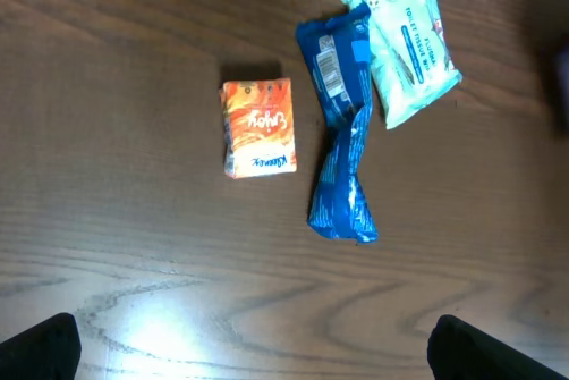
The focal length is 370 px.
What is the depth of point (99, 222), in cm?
29.0
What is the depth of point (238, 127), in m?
0.273
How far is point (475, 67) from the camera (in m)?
0.362
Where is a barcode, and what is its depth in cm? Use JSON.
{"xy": [329, 64], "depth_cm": 29.1}
